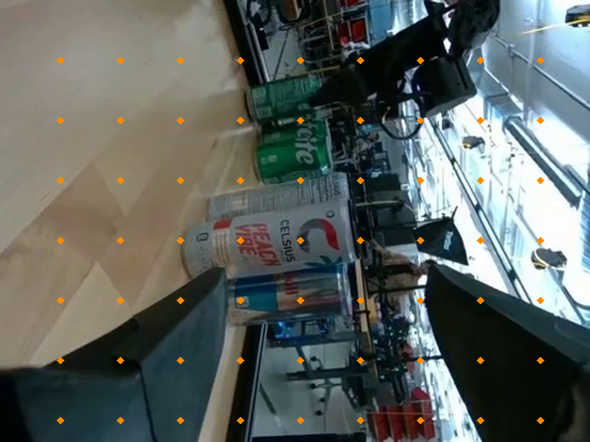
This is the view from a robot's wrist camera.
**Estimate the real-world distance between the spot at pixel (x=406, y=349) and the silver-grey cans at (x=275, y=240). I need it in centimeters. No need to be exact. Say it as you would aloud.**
three hundred fifty-five centimetres

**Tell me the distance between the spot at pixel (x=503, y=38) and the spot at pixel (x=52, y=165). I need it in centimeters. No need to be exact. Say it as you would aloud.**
five hundred eighteen centimetres

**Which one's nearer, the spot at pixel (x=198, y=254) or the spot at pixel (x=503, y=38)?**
the spot at pixel (x=198, y=254)

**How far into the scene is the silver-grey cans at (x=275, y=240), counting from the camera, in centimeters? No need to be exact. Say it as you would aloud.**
thirty-five centimetres

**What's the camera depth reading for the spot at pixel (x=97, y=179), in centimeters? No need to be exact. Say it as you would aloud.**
twenty-seven centimetres

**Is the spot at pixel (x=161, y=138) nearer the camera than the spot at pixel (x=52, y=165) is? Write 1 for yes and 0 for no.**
0

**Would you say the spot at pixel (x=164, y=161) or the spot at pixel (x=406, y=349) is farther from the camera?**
the spot at pixel (x=406, y=349)

